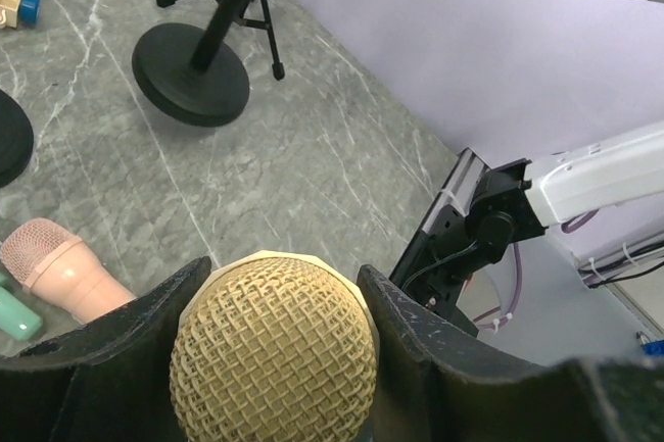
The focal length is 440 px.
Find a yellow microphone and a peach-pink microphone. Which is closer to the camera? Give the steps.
Yellow microphone: pixel (273, 372), depth ≈ 8.8 cm
Peach-pink microphone: pixel (50, 261), depth ≈ 28.2 cm
Comparison: 8.8 < 28.2
Closer: yellow microphone
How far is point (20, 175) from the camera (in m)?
0.349
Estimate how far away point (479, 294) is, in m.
0.568
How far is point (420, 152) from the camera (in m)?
0.685
